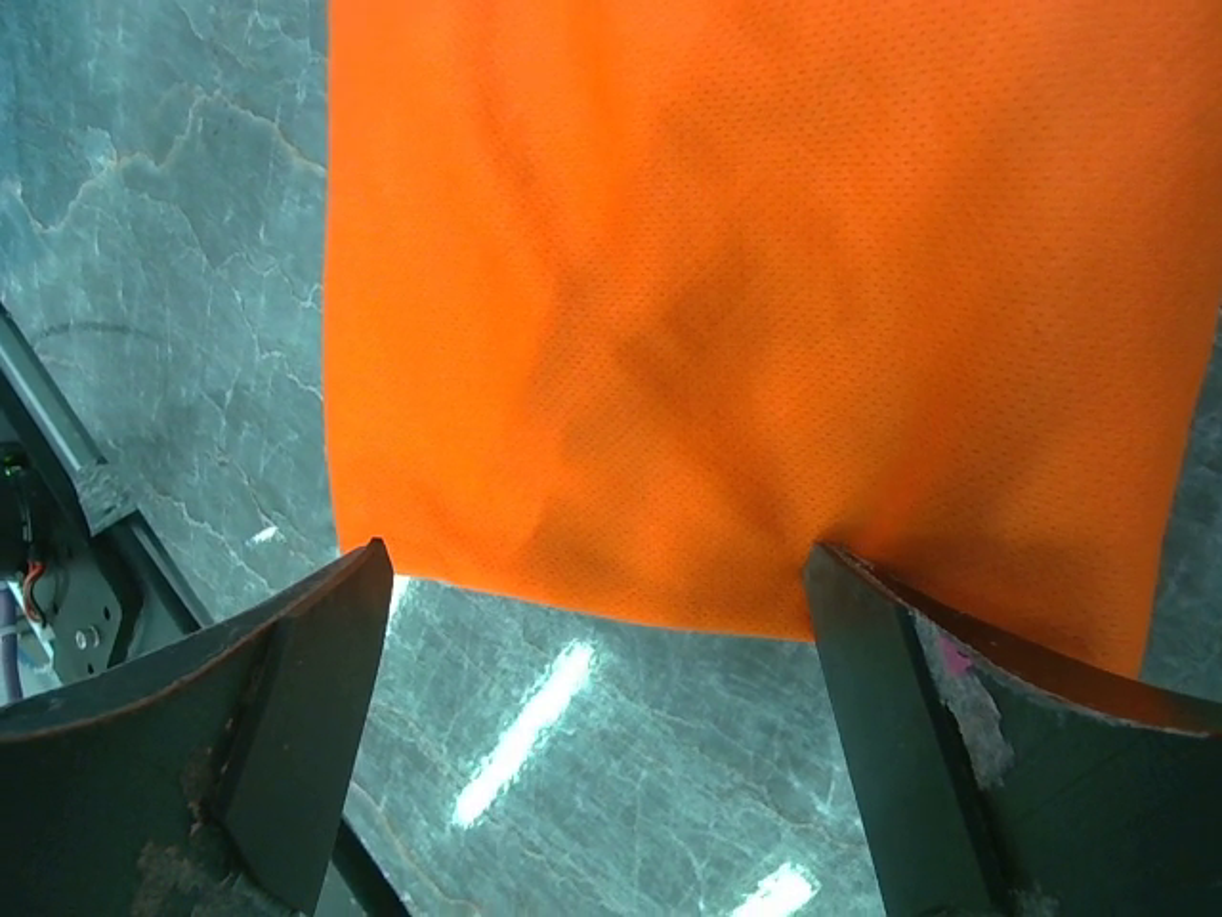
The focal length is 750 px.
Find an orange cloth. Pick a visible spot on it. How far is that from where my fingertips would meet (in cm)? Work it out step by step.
Where the fingertips would meet: pixel (597, 564), depth ≈ 14.9 cm
Orange cloth: pixel (711, 285), depth ≈ 13.5 cm
Ahead = object depth - fingertip depth = 13.5 - 14.9 = -1.4 cm
Right of the fingertips ≈ 2.1 cm
Down from the fingertips ≈ -5.2 cm
Distance = √(ahead² + right² + down²) = √((-1.4)² + 2.1² + (-5.2)²) = 5.8 cm
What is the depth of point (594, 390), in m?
0.15
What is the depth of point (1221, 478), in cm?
11.8
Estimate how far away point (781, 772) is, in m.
0.17
